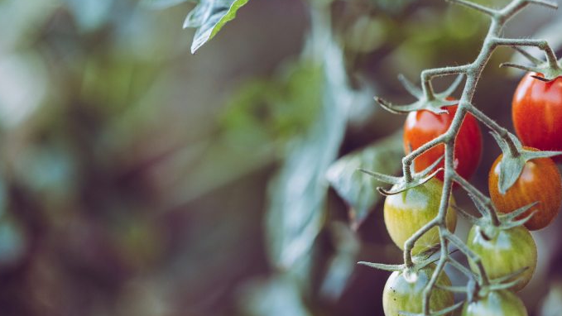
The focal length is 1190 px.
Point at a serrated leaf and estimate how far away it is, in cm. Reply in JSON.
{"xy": [360, 181], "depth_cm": 50.3}
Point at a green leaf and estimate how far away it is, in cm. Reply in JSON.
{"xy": [308, 155], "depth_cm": 61.4}
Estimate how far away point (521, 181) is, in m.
0.425
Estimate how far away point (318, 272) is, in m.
0.689
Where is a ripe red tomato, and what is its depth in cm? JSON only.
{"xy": [552, 114], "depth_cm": 44.2}
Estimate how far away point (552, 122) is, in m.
0.443
